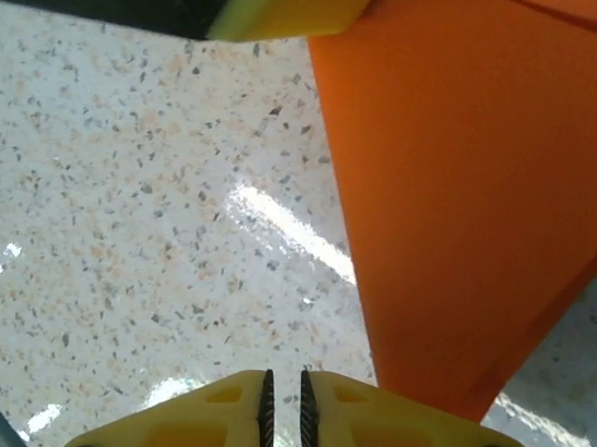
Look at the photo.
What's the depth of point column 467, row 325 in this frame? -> approx. 10.0 cm
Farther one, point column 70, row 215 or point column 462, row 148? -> point column 70, row 215
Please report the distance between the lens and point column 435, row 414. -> approx. 7.3 cm
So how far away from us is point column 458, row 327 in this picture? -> approx. 10.1 cm
